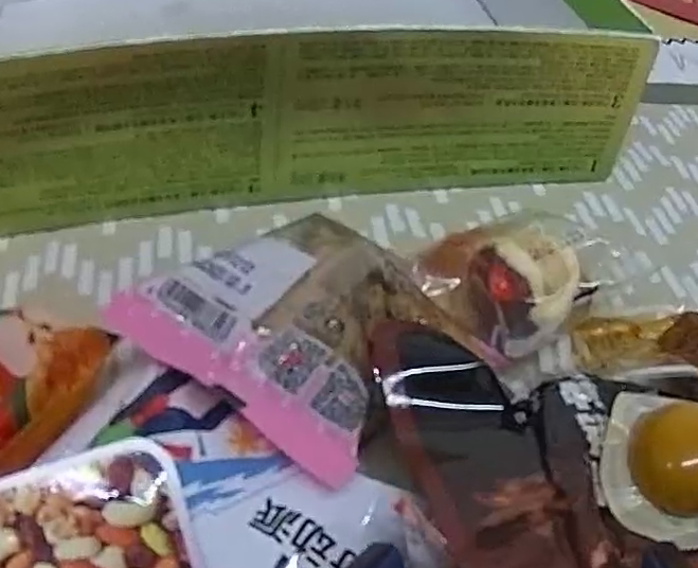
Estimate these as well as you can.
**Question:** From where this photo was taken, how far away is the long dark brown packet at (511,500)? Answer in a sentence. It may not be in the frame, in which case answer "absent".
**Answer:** Along the camera's viewing axis, the long dark brown packet at (511,500) is 166 mm out.

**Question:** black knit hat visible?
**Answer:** no

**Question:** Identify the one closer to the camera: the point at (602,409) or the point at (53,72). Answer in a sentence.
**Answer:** The nearer to the camera, of the point at (602,409) and the point at (53,72), is the point at (602,409).

